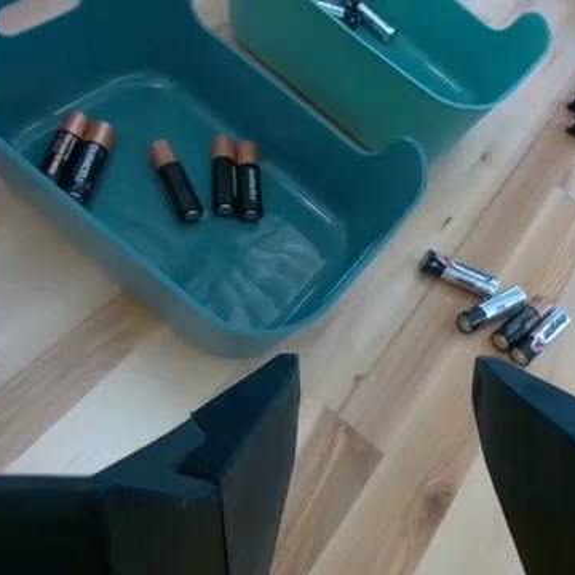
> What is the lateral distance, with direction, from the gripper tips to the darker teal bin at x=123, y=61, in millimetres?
left: 139 mm
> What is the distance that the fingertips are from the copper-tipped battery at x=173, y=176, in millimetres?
216 mm
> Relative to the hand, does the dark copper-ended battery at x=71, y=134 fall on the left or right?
left
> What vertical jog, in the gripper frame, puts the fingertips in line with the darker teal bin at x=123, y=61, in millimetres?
up: 81 mm
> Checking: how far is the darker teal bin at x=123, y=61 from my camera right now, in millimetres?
300 mm
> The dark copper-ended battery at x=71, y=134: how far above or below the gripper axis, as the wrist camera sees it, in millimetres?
up: 42 mm
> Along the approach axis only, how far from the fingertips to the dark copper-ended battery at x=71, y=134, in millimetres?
188 mm
